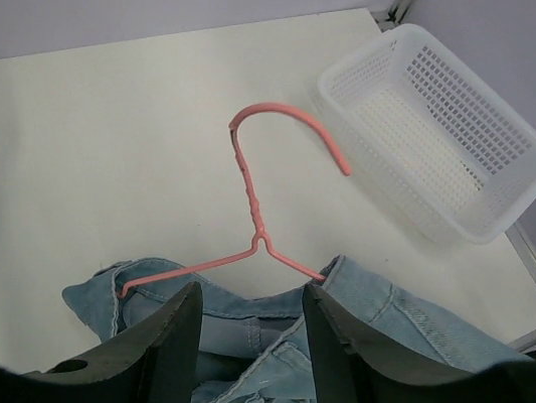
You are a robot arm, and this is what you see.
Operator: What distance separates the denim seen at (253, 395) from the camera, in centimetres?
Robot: About 28.2 centimetres
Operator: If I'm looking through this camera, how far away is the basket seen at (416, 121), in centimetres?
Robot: About 73.1 centimetres
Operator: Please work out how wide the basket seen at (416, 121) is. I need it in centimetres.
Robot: About 35.3 centimetres
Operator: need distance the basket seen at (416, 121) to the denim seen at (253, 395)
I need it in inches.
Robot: About 25.1 inches
